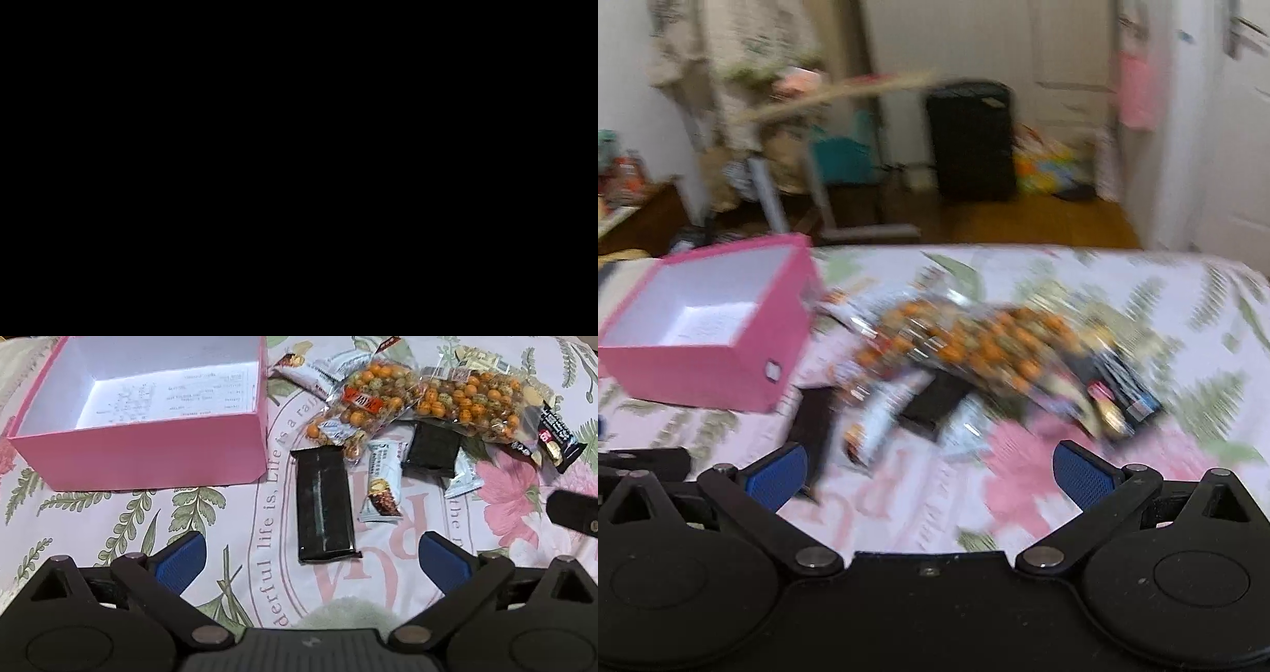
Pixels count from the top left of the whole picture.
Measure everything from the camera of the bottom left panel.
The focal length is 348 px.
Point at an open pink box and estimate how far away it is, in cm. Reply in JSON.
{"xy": [142, 450], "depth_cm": 30.4}
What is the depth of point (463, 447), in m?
0.391
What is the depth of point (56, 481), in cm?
33.3
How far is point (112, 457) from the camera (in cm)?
30.8
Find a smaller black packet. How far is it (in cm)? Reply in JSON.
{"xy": [431, 448], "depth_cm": 36.4}
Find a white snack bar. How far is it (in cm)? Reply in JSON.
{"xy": [380, 483], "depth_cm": 34.7}
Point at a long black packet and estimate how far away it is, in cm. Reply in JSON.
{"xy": [326, 506], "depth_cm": 33.5}
